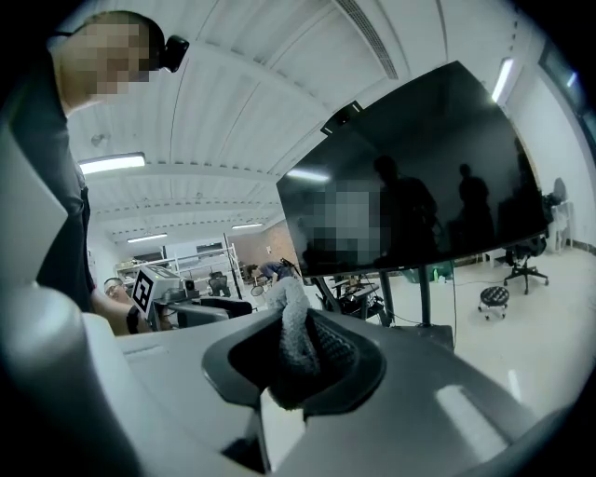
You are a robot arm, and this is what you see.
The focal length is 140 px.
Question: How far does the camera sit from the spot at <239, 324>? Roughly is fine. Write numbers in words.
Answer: seven centimetres

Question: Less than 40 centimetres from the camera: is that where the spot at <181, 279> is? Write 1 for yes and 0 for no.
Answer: 1

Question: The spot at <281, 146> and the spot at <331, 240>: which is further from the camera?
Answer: the spot at <281, 146>

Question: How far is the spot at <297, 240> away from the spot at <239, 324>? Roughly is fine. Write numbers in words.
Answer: eighty-five centimetres

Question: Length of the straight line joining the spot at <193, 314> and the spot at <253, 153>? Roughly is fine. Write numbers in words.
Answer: two hundred fifty-six centimetres

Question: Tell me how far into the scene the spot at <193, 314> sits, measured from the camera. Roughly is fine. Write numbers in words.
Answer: thirteen centimetres

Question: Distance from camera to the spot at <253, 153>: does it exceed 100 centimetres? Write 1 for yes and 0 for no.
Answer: 1

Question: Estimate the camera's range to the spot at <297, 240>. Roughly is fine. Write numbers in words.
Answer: ninety-two centimetres

